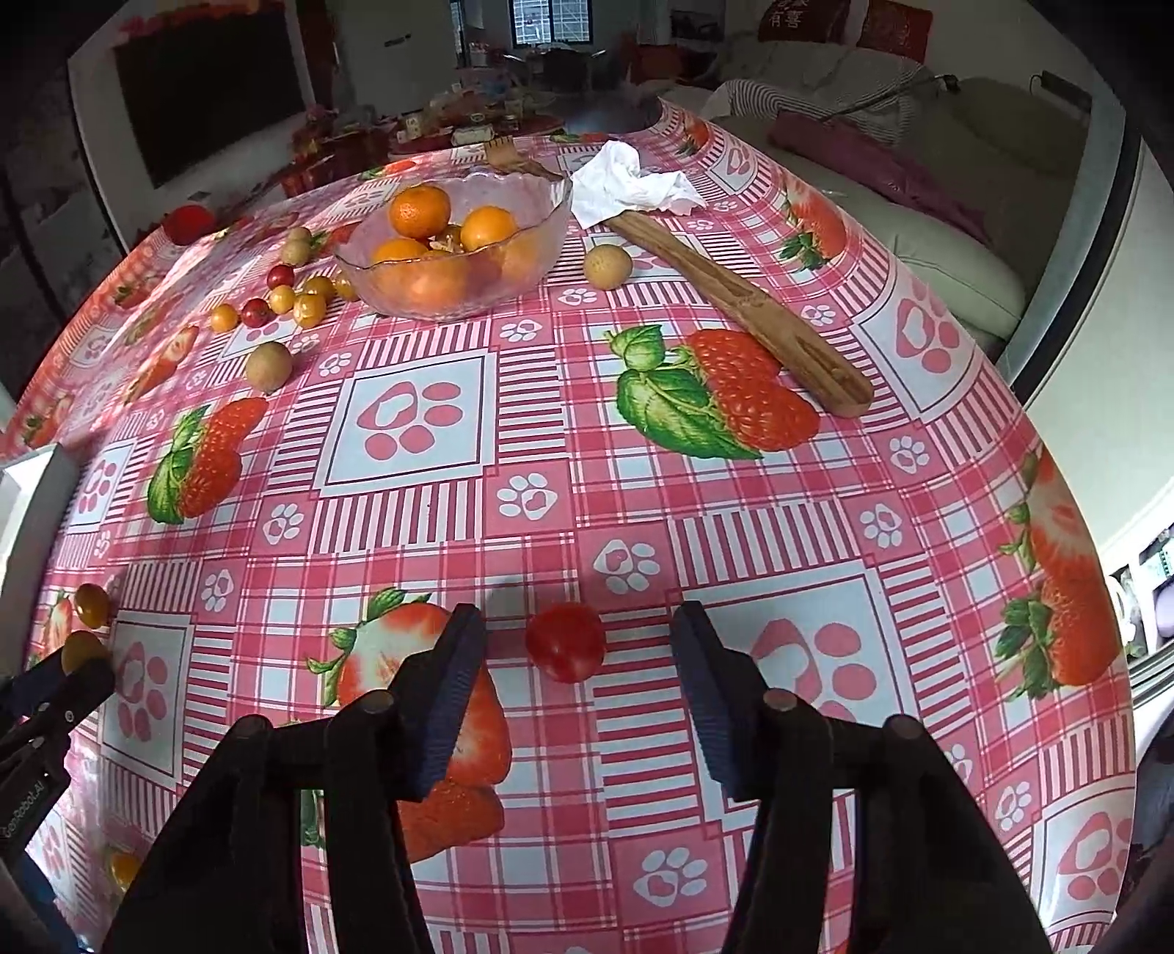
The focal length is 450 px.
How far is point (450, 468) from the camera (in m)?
0.159
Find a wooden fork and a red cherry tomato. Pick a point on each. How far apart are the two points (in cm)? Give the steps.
Wooden fork: pixel (742, 301), depth ≈ 19.7 cm
Red cherry tomato: pixel (566, 641), depth ≈ 10.8 cm
Gap in the image plane ≈ 15.7 cm
Depth gap = 19.7 − 10.8 = 8.9 cm
Straight-line distance = √(gap in the image plane² + depth gap²) = √(15.7² + 8.9²) = 18.0 cm
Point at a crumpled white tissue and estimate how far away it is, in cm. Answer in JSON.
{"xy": [624, 184], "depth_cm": 24.8}
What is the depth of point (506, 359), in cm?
19.0
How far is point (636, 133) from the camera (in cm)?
43.0
